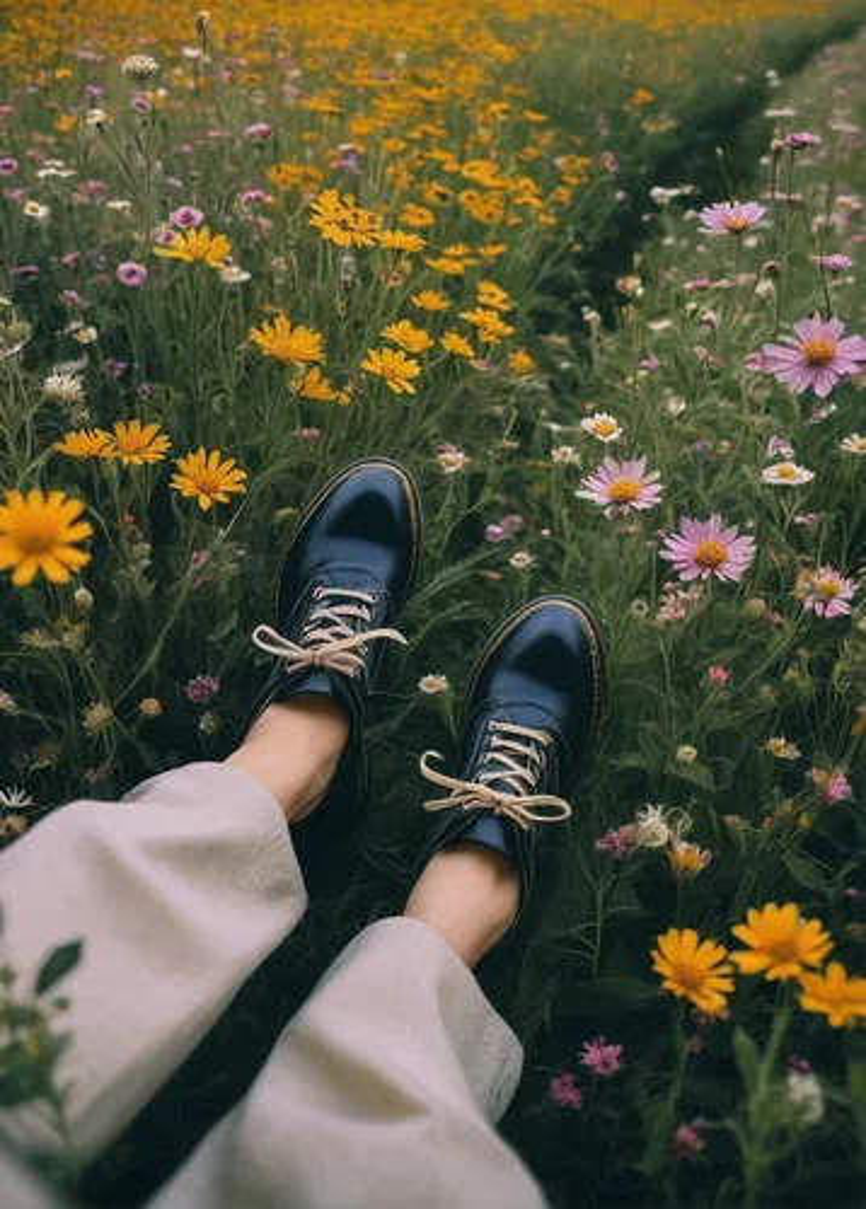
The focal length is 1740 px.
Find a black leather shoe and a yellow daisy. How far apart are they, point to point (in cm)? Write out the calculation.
Black leather shoe: pixel (344, 608), depth ≈ 117.1 cm
Yellow daisy: pixel (780, 941), depth ≈ 84.1 cm
Difference across the image ≈ 27.8 cm
Depth difference = 117.1 - 84.1 = 33.0 cm
Distance = sqrt(difference across the image^2 + depth difference^2) = sqrt(27.8^2 + 33.0^2) = 43.1 cm
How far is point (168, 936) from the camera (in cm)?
89.3
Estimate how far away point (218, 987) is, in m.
0.898
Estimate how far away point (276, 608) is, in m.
1.206
